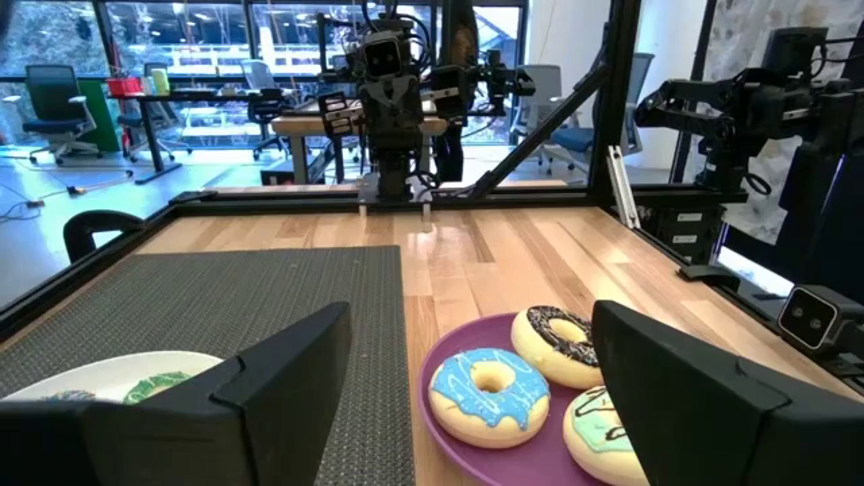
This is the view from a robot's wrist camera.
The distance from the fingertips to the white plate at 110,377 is 34.3 cm.
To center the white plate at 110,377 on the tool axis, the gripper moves 25.6 cm left and 14.7 cm down.
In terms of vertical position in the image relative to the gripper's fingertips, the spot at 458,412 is further down.
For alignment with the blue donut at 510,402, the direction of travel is right.
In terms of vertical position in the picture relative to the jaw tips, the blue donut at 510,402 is further down.
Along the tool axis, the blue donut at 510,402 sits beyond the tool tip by 13.4 cm.
